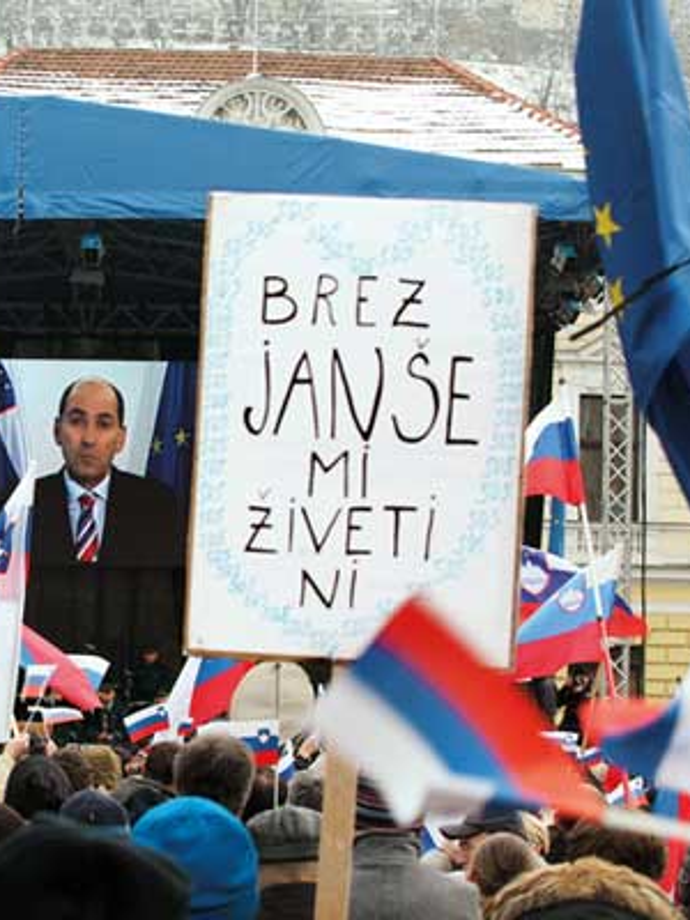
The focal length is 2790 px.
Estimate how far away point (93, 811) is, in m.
6.822
